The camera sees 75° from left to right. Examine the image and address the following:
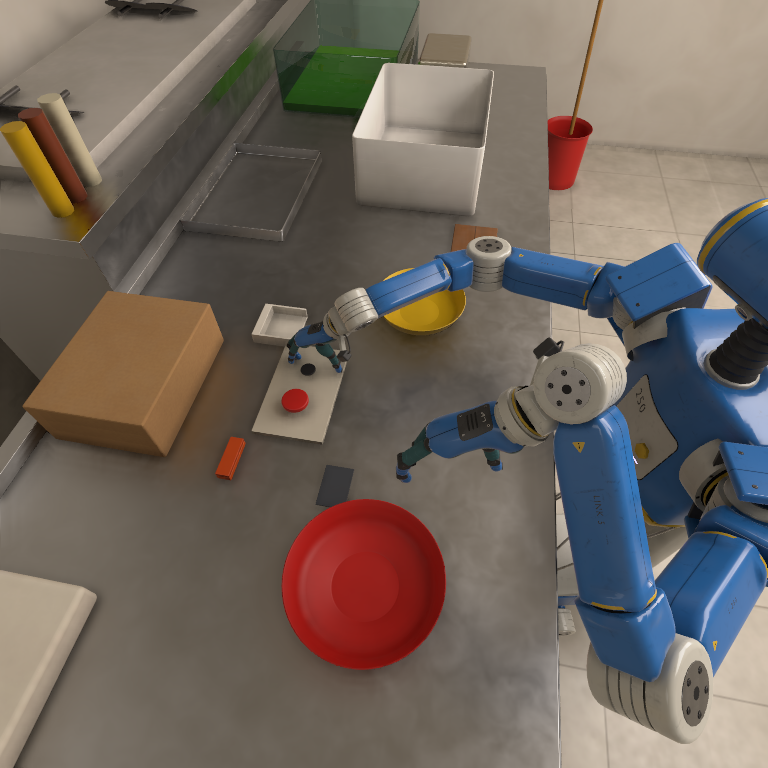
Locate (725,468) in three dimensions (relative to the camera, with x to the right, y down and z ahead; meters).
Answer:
(0.496, 0.123, 0.728)

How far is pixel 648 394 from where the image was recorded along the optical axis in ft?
2.94

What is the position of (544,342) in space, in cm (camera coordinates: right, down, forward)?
(18.4, -4.7, 57.3)

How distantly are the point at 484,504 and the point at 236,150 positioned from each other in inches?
59.75

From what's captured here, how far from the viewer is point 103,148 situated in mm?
1320

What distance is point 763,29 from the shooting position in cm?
287.5

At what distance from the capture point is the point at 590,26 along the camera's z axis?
3.01 m

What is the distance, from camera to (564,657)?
163.3 centimetres

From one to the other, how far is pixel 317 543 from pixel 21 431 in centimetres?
68.7

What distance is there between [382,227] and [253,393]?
692 millimetres

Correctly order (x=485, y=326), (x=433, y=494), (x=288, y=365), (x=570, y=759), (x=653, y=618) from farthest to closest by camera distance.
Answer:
(x=570, y=759), (x=485, y=326), (x=288, y=365), (x=433, y=494), (x=653, y=618)

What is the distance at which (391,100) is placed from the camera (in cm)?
182.7

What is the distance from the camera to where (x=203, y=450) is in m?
1.08

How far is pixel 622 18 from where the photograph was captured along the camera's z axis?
2952 mm

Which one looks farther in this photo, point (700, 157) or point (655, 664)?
point (700, 157)

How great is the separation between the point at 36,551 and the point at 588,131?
3.38m

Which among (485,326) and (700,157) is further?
(700,157)

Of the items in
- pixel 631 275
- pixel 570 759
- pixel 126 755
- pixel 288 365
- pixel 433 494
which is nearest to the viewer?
pixel 126 755

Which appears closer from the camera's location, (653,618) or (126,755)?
(653,618)

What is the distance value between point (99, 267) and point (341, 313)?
2.266ft

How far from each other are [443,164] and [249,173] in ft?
2.28

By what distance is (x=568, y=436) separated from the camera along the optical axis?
0.47 metres

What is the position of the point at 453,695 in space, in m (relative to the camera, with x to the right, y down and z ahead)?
(0.112, 0.501, 0.806)
